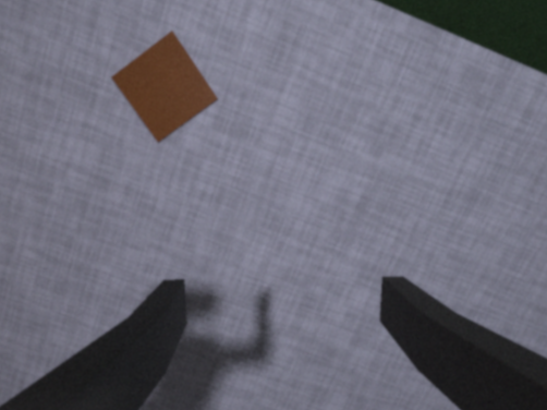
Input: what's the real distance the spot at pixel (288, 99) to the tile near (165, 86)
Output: 13.9 centimetres.
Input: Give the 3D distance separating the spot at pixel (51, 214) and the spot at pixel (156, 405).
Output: 28.6 centimetres.
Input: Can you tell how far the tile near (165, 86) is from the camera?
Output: 32.8 centimetres.
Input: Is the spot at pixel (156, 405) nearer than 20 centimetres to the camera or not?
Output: No.
